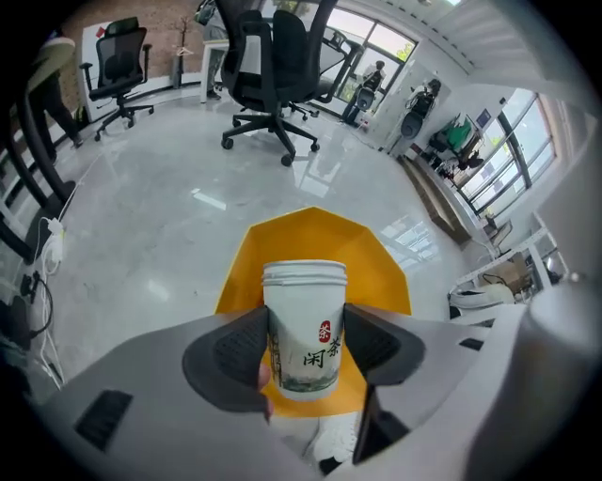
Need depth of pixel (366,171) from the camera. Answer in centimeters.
110.9 centimeters
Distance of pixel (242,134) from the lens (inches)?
31.8 inches
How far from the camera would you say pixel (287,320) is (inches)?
3.4 inches
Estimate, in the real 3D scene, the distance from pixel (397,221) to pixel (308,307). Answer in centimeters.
97.8 centimeters
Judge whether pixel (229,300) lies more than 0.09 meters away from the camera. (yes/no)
yes
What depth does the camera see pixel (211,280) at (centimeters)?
33.8 centimeters
